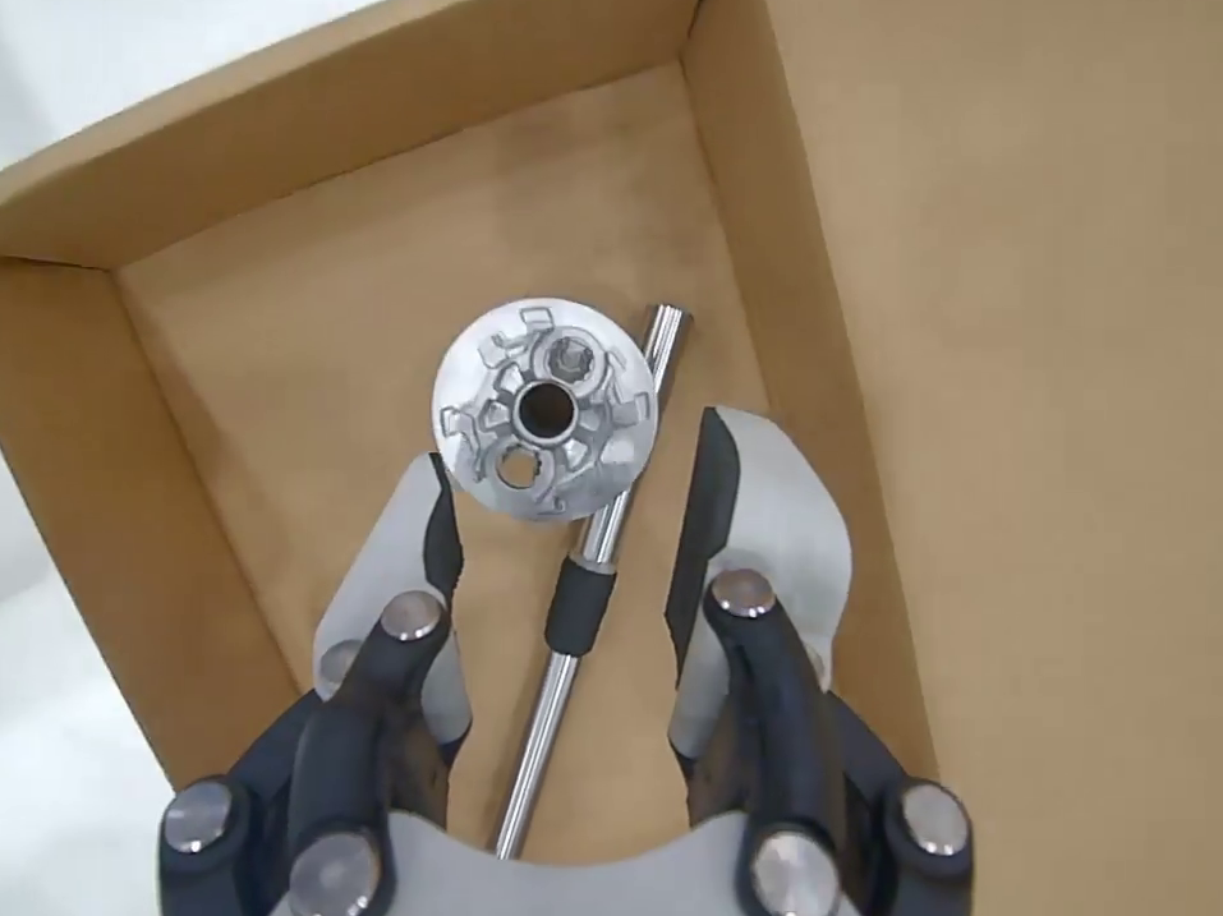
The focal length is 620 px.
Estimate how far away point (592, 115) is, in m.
0.191
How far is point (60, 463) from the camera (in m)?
0.166
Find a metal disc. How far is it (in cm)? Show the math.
Position in the image: (542, 395)
Edges: (434, 402), (657, 415)
Span in the image = √((657 − 434)² + (415 − 402)²) = 223 px
True span ≈ 5.7 cm
Distance from the camera = focal length × true span / span in the image = 620 × 5.7 / 223 = 15.8 cm
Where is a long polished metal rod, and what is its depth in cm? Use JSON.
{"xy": [593, 549], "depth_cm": 20.7}
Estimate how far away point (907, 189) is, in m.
0.131
